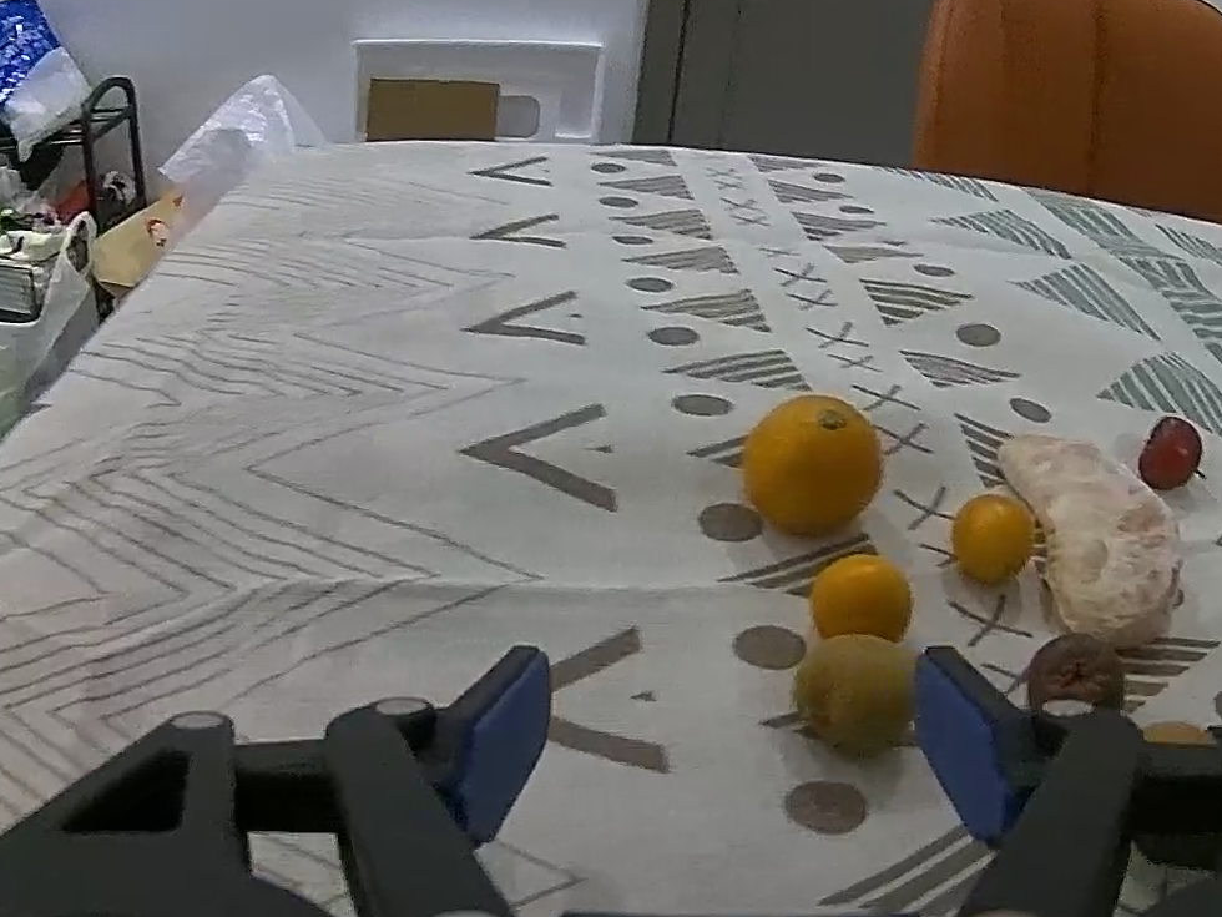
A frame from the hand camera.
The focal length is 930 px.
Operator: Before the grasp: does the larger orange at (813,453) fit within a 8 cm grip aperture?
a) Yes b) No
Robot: a)
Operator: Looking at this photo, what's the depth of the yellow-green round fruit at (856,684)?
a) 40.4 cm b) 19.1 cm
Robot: b)
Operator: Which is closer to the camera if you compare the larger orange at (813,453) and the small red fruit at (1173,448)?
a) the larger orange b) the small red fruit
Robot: a)
